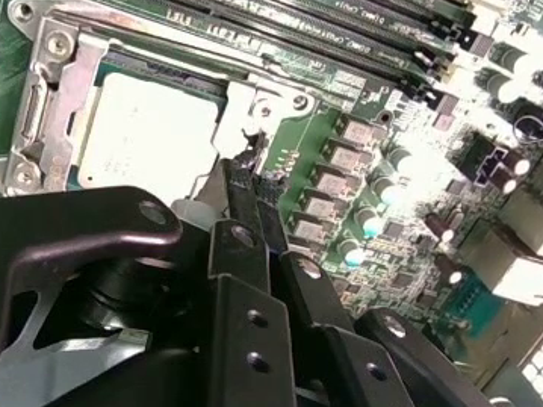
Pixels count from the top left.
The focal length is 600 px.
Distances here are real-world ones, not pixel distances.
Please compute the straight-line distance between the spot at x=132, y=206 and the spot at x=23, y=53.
Approx. 10.0cm.
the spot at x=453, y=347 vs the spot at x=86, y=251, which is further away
The spot at x=453, y=347.
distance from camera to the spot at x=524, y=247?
Approx. 23.4cm.
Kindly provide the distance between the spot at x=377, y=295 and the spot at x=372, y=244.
Approx. 2.7cm.
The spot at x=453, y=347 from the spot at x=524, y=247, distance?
Approx. 5.6cm.
